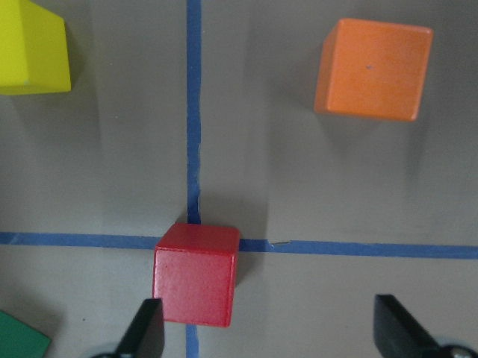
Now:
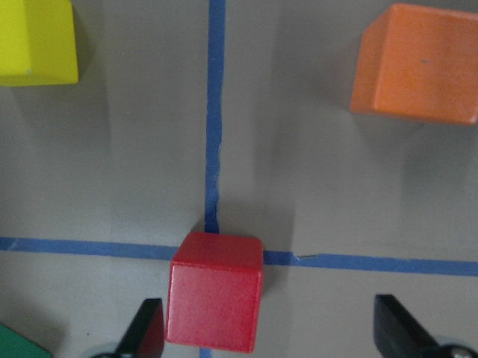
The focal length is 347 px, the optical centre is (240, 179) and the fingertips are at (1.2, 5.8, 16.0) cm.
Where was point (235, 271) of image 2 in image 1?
[212, 254]
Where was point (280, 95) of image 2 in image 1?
[252, 98]
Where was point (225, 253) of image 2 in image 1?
[205, 239]
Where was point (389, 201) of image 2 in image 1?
[352, 192]
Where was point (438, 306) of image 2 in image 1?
[400, 286]
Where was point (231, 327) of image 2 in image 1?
[209, 304]
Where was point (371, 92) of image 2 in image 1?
[326, 95]
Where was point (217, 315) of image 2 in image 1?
[197, 294]
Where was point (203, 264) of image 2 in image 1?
[183, 248]
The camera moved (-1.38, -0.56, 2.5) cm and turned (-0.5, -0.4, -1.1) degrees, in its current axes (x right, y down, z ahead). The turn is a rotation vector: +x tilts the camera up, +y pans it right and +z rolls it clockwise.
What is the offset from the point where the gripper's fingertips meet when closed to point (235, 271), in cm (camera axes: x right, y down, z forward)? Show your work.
Same point in image 1: (212, 254)
Lens distortion: small
With the camera's turn undone = (212, 254) rotated by (0.5, 0.4, 1.1) degrees = (213, 250)
Disparity in x = 213 − 235 = -22 px
Pixels from centre = 213 − 240 = -27 px
Depth = (focal length × move right − pixels from centre × move ahead) ÷ disparity = (347 × (-1.38) − (-27) × 2.5) ÷ (-22) = (-478.86 − (-67.5)) ÷ (-22) = -411.36 ÷ (-22) = 18.7 cm
Right of the camera = (x − centre x) × depth ÷ focal length = (235 − 240) × 18.7 ÷ 347 = -0.3 cm
Down from the camera = (y − centre y) × depth ÷ focal length = (271 − 179) × 18.7 ÷ 347 = 5.0 cm
From the fingertips = (right, down, depth) − fingertips = (-0.3, 5.0, 18.7) − (1.2, 5.8, 16.0) = (-1.5, -0.8, 2.7) cm
Between the fingers? no
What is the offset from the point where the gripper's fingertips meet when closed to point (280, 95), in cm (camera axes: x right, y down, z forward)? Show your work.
Same point in image 1: (252, 98)
Lens distortion: small
With the camera's turn undone = (252, 98) rotated by (0.5, 0.4, 1.1) degrees = (256, 95)
Disparity in x = 256 − 280 = -24 px
Pixels from centre = 256 − 240 = 16 px
Depth = (focal length × move right − pixels from centre × move ahead) ÷ disparity = (347 × (-1.38) − 16 × 2.5) ÷ (-24) = (-478.86 − 40) ÷ (-24) = -518.86 ÷ (-24) = 21.6 cm
Right of the camera = (x − centre x) × depth ÷ focal length = (280 − 240) × 21.6 ÷ 347 = 2.5 cm
Down from the camera = (y − centre y) × depth ÷ focal length = (95 − 179) × 21.6 ÷ 347 = -5.2 cm
From the fingertips = (right, down, depth) − fingertips = (2.5, -5.2, 21.6) − (1.2, 5.8, 16.0) = (1.3, -11.0, 5.6) cm
Between the fingers? no
